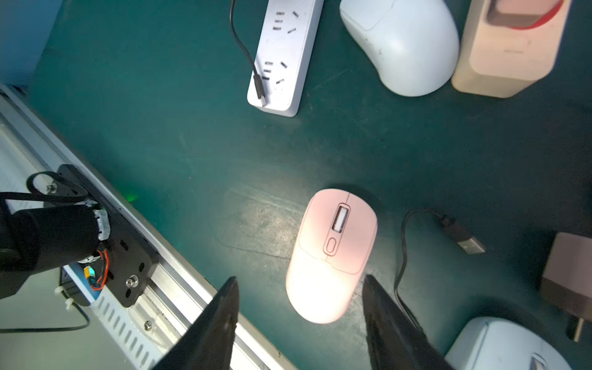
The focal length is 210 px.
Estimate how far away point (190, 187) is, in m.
0.235
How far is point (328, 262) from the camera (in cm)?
15.7
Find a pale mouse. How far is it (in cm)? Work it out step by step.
Position in the image: (334, 245)
Edges: (295, 243), (363, 269)
Span in pixels = √((363 - 295)² + (269 - 243)²) = 73 px
Actual span ≈ 5.5 cm
Distance from the camera = focal length × actual span / span in pixels = 210 × 5.5 / 73 = 15.8 cm
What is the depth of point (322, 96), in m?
0.201
